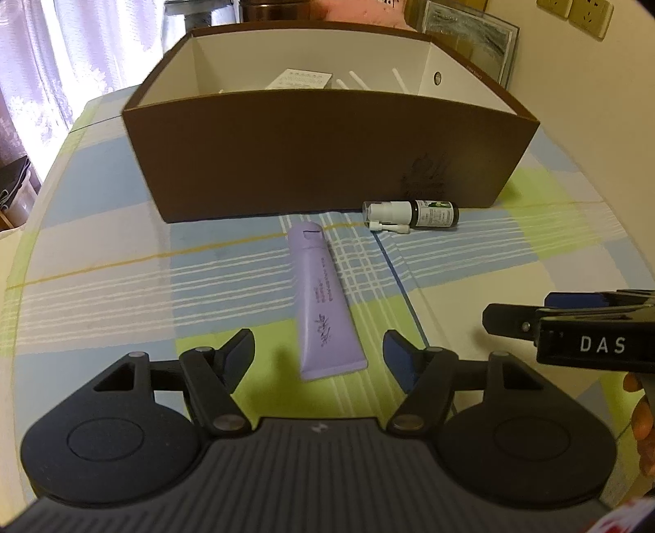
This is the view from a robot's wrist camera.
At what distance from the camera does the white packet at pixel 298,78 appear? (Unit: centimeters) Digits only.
30.8
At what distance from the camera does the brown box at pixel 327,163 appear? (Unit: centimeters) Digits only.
22.6
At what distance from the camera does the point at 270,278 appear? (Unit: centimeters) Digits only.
23.4
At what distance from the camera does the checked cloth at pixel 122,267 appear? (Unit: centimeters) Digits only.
22.4
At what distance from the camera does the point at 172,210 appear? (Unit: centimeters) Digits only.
24.2
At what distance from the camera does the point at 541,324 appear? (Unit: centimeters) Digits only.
11.1
